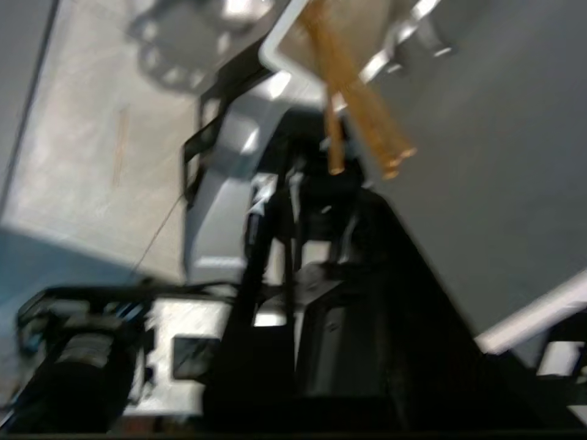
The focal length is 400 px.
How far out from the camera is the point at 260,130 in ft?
2.200

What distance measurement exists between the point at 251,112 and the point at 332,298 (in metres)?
0.373

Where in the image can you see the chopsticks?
[356,115]

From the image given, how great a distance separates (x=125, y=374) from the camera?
0.373 meters

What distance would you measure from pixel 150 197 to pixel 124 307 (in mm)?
730

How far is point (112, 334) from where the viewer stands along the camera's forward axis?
0.380 metres

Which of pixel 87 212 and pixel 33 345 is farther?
pixel 87 212

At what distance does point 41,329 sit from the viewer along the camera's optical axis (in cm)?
39.0

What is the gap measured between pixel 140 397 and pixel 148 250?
822mm

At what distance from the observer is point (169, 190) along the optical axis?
1066 millimetres

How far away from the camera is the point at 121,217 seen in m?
1.108

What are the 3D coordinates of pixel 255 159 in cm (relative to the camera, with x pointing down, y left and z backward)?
(-10.8, 7.0, -70.4)

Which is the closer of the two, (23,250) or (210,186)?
(210,186)

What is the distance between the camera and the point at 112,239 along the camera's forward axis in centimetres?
115.2

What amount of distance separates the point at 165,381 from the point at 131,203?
0.762 metres

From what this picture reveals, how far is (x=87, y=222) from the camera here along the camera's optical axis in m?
1.106

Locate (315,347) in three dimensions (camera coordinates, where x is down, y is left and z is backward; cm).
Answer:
(14.2, -2.3, -43.7)

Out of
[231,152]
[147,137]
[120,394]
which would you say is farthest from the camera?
[147,137]
